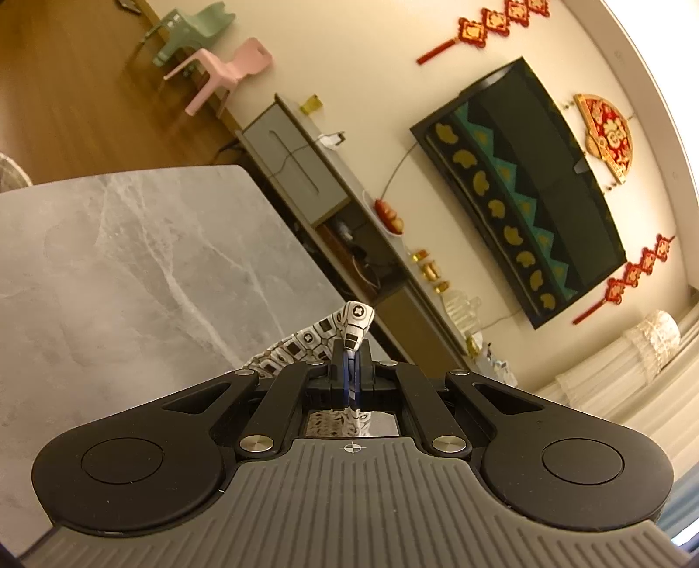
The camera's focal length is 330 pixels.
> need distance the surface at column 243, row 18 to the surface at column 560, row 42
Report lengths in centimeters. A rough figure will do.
about 215 cm
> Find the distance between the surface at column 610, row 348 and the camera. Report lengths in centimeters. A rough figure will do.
about 172 cm
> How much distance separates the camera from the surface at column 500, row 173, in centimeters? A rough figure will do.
about 168 cm
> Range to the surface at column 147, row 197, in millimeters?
about 338 mm
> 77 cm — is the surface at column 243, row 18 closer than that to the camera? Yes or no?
no
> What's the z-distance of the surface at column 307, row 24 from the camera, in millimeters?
about 1622 mm
